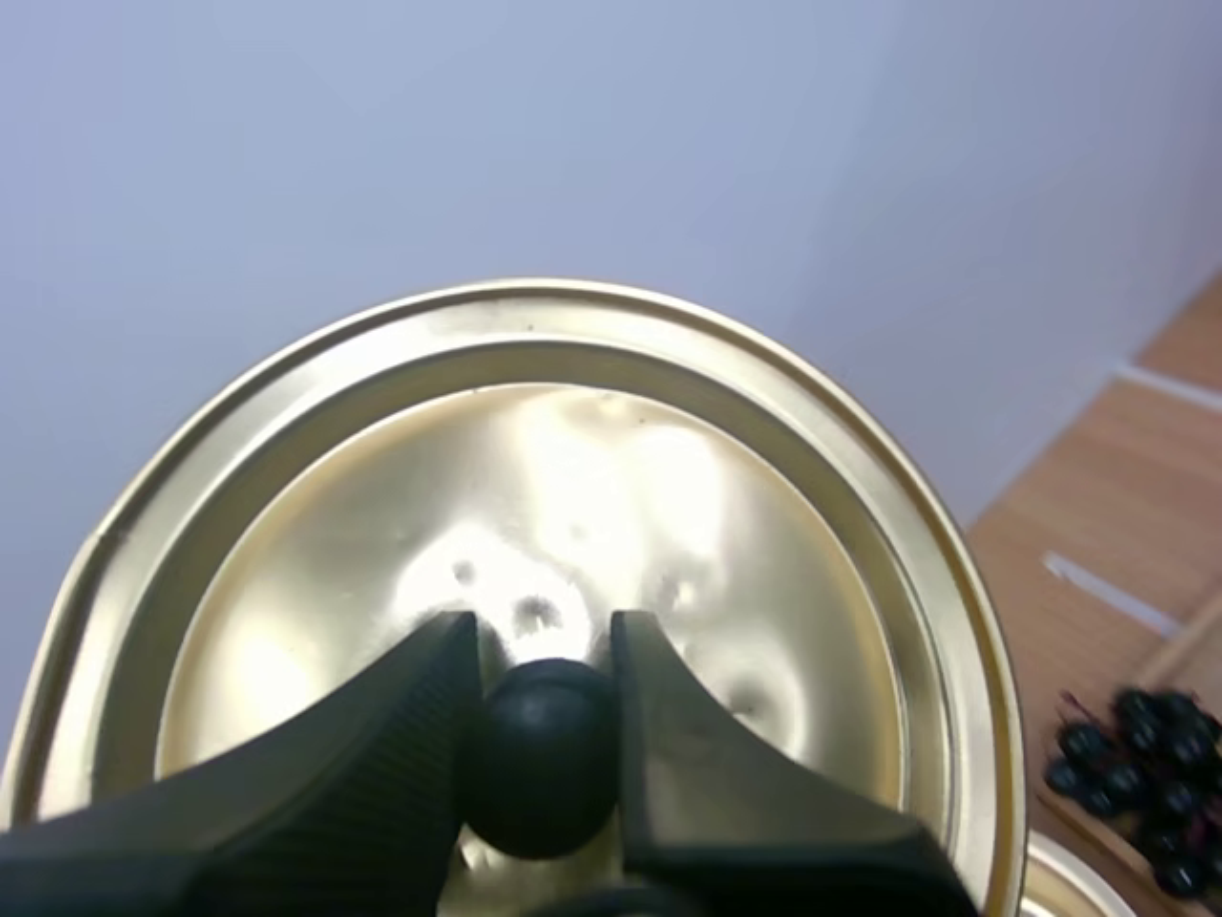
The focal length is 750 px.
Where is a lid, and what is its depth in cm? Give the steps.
Pixel: (575, 440)
Opposite edges: (96, 533), (993, 617)
Span in pixels = sqrt((993 - 96)^2 + (617 - 533)^2) = 901 px
True span: about 16.1 cm
Depth = focal length * true span / span in pixels = 750 * 16.1 / 901 = 13.4 cm
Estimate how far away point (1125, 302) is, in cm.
50.8
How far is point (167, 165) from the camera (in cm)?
21.7
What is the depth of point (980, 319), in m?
0.440
